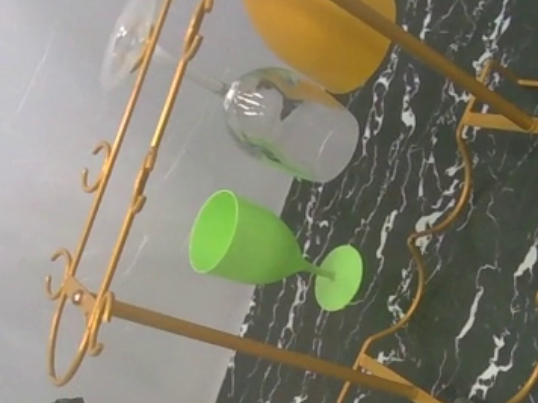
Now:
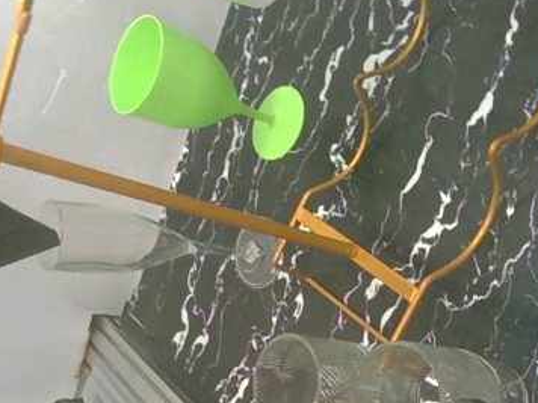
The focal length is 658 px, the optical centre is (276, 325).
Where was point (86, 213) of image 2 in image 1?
[159, 361]
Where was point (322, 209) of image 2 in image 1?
[382, 354]
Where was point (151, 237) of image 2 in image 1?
[218, 385]
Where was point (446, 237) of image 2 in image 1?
[502, 378]
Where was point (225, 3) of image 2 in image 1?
[289, 177]
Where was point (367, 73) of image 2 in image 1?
[420, 232]
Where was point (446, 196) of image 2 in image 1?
[500, 340]
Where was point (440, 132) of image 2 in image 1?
[490, 282]
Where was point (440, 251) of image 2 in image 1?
[497, 391]
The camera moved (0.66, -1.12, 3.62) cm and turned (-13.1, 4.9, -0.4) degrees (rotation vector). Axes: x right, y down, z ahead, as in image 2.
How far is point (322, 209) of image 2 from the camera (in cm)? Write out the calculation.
Same point in image 1: (382, 354)
Lens distortion: small
With the camera's turn undone = (382, 354) rotated by (13.1, -4.9, 0.4) degrees = (326, 203)
Disparity in y = 203 - 209 = -6 px, too small to triangulate
Estimated depth ≈ 60.3 cm
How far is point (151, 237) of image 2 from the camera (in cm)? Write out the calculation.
Same point in image 1: (218, 385)
Lens distortion: small
With the camera's turn undone = (218, 385) rotated by (13.1, -4.9, 0.4) degrees = (160, 233)
Disparity in x = 160 - 151 = 9 px, too small to triangulate
Estimated depth ≈ 53.9 cm
